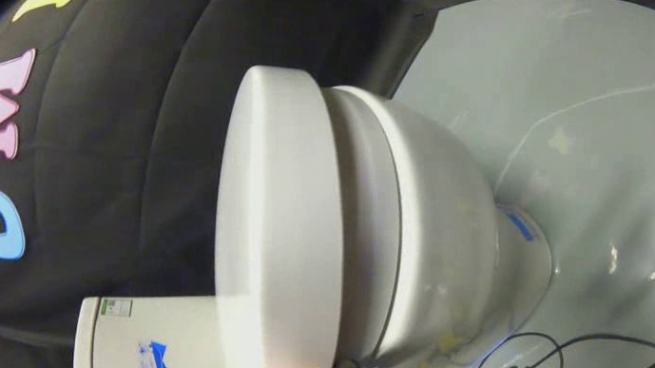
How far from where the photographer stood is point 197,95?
2.304 ft

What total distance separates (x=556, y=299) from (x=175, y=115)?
34.58 inches

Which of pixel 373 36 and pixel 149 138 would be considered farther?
pixel 373 36

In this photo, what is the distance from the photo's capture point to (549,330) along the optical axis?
305mm

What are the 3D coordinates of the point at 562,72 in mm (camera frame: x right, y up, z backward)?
(379, 251, -389)

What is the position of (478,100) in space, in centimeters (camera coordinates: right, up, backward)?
(29.3, 21.0, -56.0)

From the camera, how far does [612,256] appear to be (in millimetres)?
262

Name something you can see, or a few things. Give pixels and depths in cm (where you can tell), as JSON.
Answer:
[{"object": "seat", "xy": [371, 228]}, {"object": "pale glossy floor", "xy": [595, 133], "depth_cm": 32.2}, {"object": "thick white lid", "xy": [277, 218]}]

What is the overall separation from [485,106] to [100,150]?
88.9cm

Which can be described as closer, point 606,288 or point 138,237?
point 606,288

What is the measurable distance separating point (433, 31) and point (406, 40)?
10.0 cm

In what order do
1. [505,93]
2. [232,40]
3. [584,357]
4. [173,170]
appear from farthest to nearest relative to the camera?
[173,170] → [232,40] → [505,93] → [584,357]

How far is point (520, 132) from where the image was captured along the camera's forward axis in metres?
0.46

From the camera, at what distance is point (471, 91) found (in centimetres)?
58.2

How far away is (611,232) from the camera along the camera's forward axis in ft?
0.90

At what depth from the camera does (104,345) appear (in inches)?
13.55

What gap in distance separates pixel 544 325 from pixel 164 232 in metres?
0.94

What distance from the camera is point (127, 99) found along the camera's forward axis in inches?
24.73
